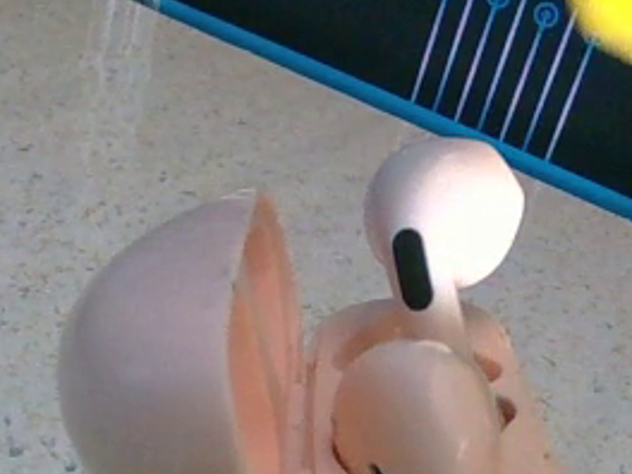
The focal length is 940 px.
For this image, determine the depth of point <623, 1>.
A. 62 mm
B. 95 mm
B. 95 mm
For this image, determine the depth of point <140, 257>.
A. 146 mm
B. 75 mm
B. 75 mm
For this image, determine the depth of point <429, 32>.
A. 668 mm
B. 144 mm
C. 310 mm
A. 668 mm
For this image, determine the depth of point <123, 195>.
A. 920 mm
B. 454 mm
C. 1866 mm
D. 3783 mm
B. 454 mm
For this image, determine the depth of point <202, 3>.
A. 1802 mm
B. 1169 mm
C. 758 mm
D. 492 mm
C. 758 mm
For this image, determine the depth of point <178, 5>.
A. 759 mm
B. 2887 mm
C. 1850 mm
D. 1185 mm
A. 759 mm
